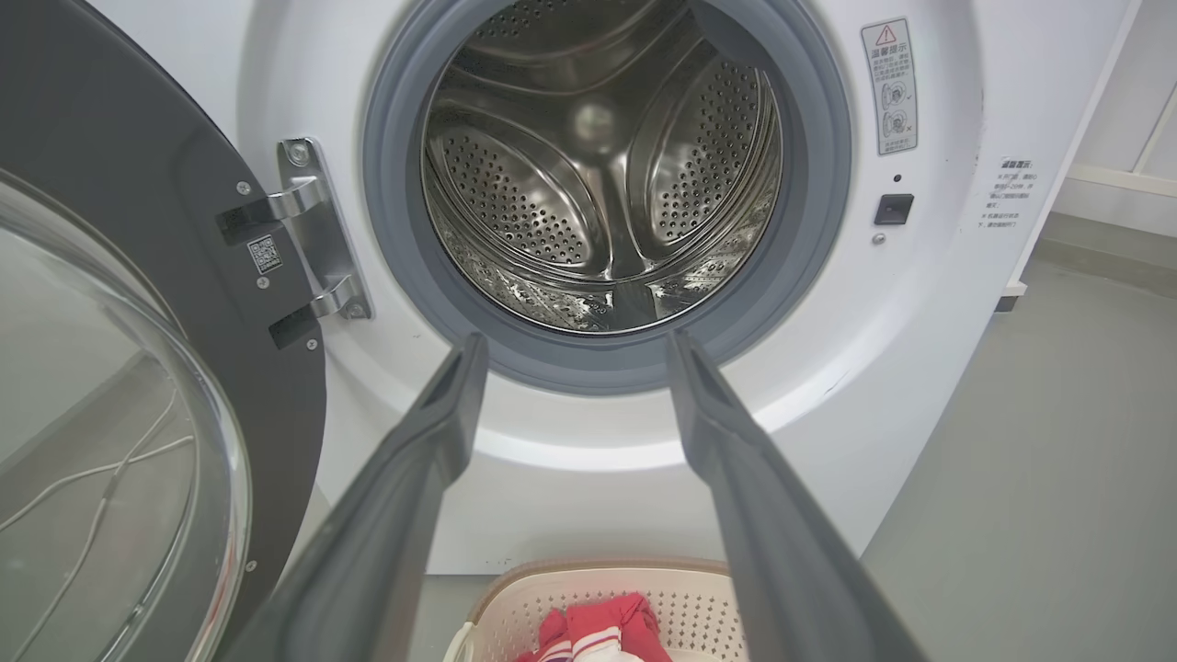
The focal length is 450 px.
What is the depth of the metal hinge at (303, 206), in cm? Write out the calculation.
True size ~ 12.5 cm
Edges: (282, 140), (338, 313)
Size in pixels = sqrt((338 - 282)**2 + (313 - 140)**2) = 182 px
Distance = focal length * true size / size in pixels = 450 * 12.5 / 182 = 30.9 cm
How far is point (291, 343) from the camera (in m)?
0.31
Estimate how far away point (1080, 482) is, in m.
0.64
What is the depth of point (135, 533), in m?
0.24
